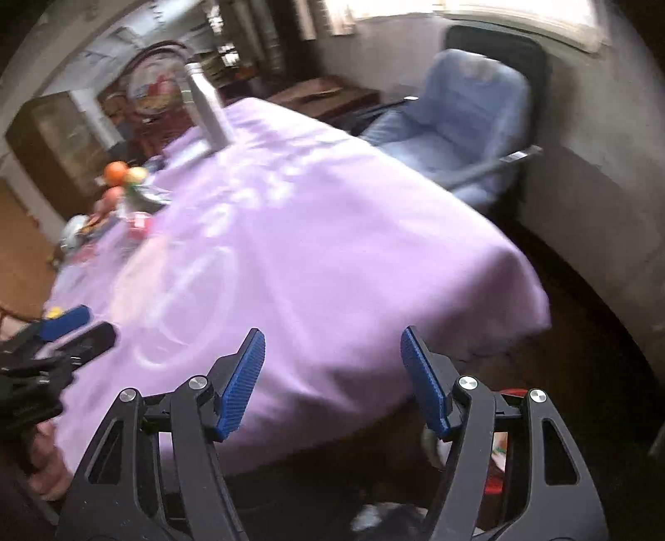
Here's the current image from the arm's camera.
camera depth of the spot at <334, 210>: 9.2 in
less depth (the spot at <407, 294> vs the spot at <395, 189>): The spot at <407, 294>
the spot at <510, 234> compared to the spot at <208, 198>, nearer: The spot at <208, 198>
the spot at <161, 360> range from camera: 7.7 in
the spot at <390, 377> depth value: 6.0 in
